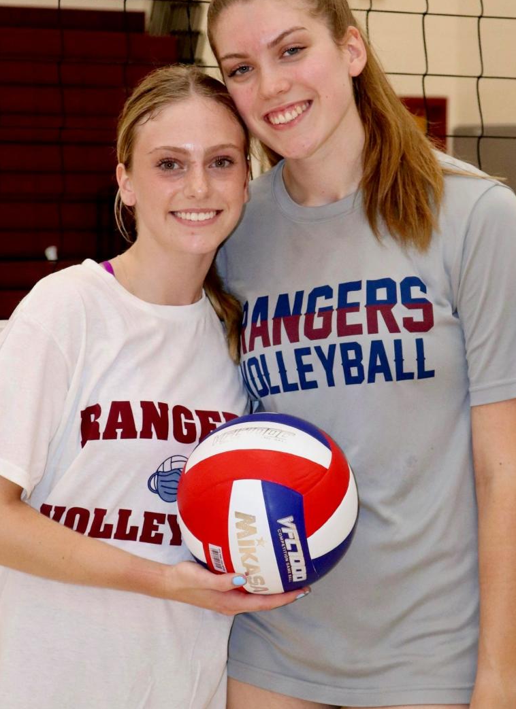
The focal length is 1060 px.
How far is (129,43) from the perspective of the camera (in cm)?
825

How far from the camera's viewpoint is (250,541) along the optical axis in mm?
1440

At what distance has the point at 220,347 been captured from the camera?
5.55 ft

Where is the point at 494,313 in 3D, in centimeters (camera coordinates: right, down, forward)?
(33, -6, 149)

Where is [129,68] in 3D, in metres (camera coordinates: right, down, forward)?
(-1.00, -2.21, 8.19)

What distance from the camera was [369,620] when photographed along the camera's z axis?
157 centimetres

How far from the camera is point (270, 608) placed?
4.82 feet

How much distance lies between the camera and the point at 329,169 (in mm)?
1638

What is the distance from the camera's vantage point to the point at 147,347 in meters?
1.59

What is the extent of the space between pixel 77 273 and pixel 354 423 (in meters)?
0.47

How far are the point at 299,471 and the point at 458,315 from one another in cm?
33

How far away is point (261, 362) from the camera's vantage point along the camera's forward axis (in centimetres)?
163

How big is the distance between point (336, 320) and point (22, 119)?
6.93 m

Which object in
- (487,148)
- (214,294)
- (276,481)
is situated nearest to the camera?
(276,481)

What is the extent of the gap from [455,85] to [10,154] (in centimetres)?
387

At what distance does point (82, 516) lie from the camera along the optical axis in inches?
60.5

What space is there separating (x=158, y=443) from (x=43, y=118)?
272 inches

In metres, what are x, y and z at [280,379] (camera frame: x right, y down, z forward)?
(0.03, 0.04, 1.62)

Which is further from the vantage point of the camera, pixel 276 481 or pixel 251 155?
pixel 251 155

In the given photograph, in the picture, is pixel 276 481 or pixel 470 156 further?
pixel 470 156

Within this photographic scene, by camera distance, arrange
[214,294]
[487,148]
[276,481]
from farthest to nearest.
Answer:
[487,148] → [214,294] → [276,481]

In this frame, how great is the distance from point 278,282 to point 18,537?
1.81 feet

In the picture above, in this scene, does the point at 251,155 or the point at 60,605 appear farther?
the point at 251,155
